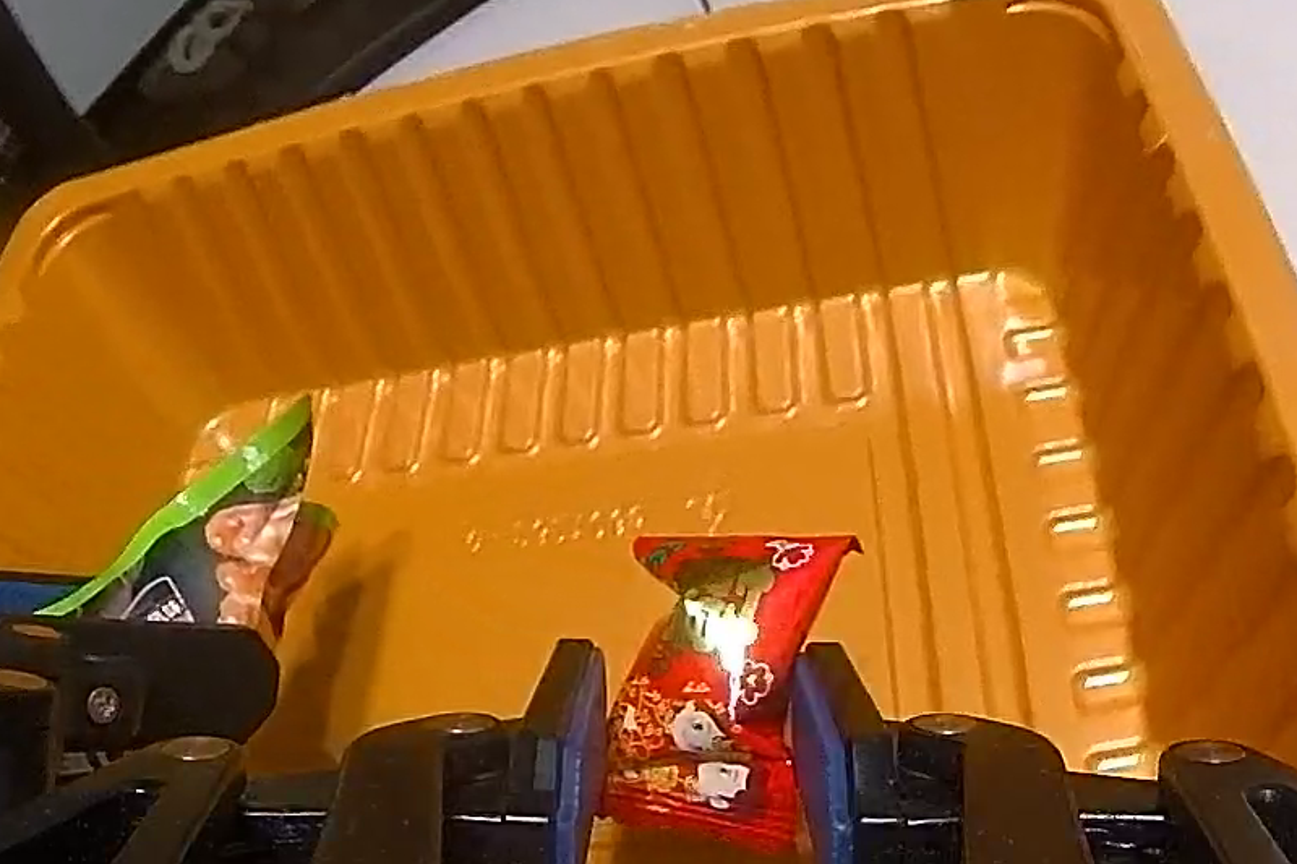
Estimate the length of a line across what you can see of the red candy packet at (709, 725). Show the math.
Real size ≈ 3.6 cm
Opposite edges: (689, 829), (746, 538)
Size in pixels = √((746 − 689)² + (829 − 538)²) = 297 px
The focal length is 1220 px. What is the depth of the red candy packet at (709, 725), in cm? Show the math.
Distance from the camera = focal length × real size / size in pixels = 1220 × 3.6 / 297 = 14.8 cm
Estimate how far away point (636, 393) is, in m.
0.274
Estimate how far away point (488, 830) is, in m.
0.091
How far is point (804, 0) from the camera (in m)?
0.245
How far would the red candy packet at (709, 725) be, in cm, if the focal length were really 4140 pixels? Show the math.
Distance from the camera = focal length × real size / size in pixels = 4140 × 3.6 / 297 = 50.2 cm
